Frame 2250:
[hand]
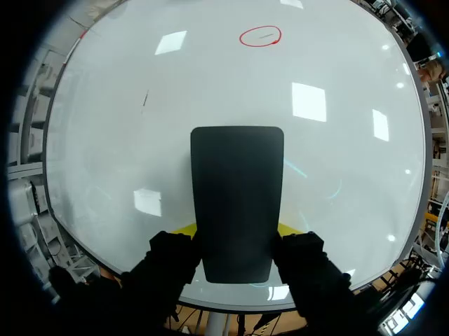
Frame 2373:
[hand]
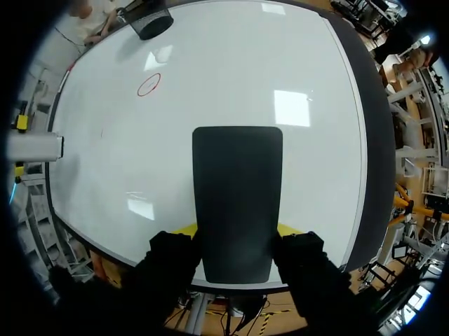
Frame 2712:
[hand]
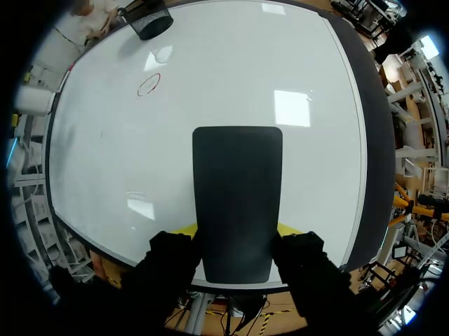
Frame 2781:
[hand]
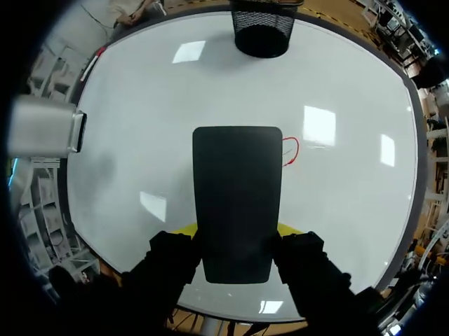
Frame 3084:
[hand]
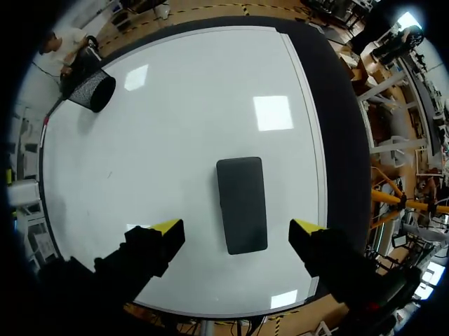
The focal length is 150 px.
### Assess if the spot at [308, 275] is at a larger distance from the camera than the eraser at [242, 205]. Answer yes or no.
Yes

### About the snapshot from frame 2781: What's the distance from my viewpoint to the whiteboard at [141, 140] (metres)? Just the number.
0.181

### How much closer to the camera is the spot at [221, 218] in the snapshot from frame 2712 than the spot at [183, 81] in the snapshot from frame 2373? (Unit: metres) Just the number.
0.092

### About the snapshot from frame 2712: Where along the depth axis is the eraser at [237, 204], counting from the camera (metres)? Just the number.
0.079

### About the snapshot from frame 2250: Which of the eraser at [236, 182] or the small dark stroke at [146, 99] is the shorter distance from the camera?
eraser

